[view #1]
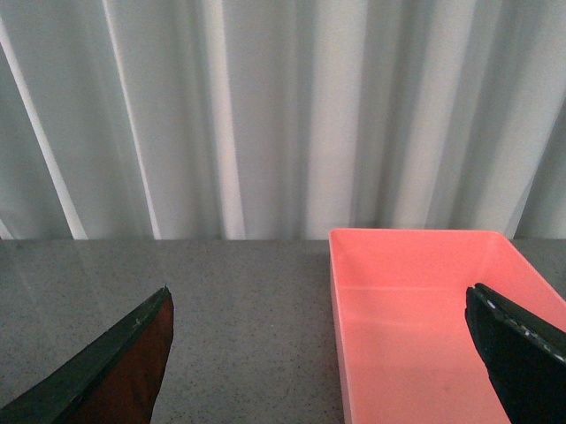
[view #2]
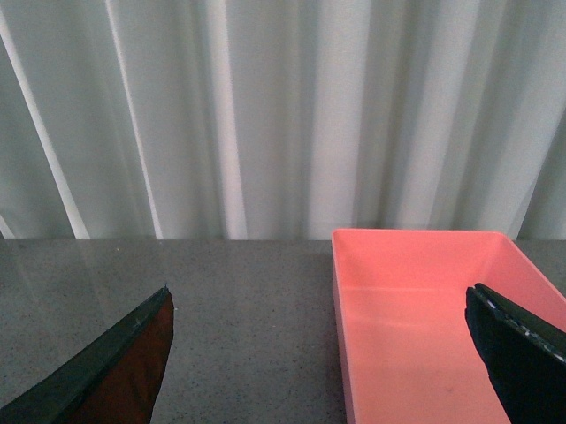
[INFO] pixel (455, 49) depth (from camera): 49.8 cm
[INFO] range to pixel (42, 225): 72.0 cm
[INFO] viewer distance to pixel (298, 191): 67.6 cm
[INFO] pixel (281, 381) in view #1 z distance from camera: 41.8 cm
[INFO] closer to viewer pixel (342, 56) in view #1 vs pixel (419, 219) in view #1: pixel (342, 56) in view #1
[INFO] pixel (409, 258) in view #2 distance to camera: 53.7 cm
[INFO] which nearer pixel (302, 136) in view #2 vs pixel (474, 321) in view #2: pixel (474, 321) in view #2
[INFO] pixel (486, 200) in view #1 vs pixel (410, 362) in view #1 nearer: pixel (410, 362) in view #1
